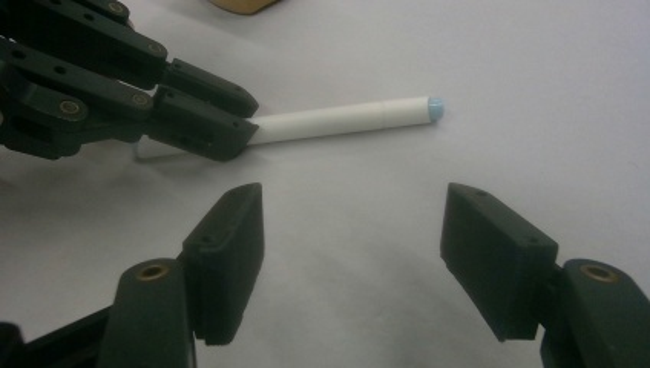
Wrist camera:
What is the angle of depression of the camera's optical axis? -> 54 degrees
